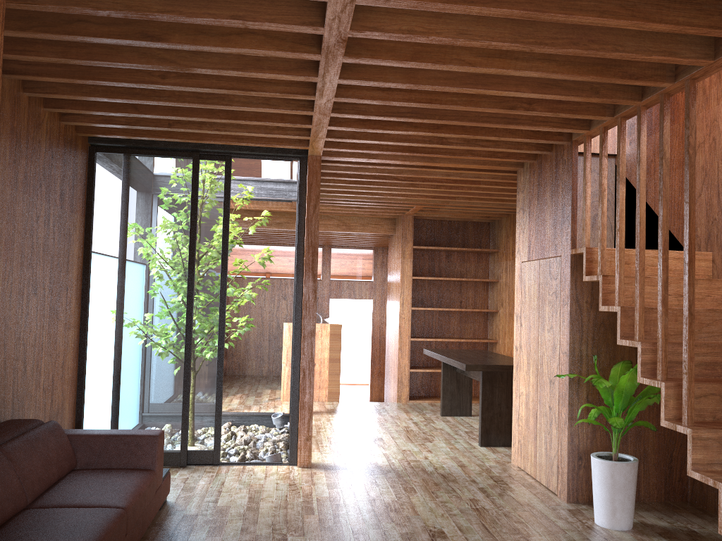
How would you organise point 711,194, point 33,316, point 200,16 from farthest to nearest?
point 711,194
point 33,316
point 200,16

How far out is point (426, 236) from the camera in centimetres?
813

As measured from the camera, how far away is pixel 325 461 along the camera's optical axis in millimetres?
4752

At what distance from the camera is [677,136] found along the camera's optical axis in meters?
4.27

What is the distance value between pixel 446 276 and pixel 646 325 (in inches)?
189

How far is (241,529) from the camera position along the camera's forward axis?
3.30 metres

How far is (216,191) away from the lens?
4.63 metres

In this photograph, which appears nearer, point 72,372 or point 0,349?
point 0,349

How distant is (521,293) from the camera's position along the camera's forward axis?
4799mm

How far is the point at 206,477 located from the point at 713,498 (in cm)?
322

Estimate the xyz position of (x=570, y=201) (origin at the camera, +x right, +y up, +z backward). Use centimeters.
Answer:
(128, 47, -401)

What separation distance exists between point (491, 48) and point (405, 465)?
3099 mm

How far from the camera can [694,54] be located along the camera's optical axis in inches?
105

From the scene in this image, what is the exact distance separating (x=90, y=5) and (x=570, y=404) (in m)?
3.34

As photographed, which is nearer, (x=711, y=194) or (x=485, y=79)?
(x=485, y=79)

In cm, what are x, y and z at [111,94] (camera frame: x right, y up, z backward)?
(-143, 99, -342)

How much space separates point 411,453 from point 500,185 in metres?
2.48

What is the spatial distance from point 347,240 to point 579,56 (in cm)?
666

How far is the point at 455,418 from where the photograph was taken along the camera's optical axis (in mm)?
6652

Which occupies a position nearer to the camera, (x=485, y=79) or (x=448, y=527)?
(x=485, y=79)

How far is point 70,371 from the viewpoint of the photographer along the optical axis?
14.0 feet

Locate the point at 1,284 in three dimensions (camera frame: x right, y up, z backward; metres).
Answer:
(-1.89, -0.05, -3.19)

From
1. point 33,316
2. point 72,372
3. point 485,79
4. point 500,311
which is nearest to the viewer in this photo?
point 485,79
